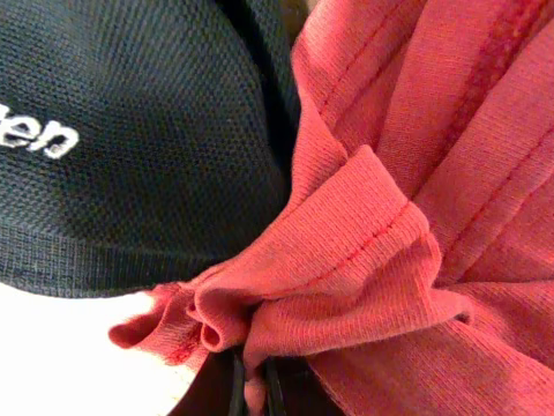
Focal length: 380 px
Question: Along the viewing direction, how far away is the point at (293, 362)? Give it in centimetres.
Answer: 7.1 cm

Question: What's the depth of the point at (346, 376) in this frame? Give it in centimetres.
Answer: 8.7 cm

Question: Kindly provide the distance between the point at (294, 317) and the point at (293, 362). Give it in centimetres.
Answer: 1.1 cm

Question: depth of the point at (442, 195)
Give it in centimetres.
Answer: 8.8 cm

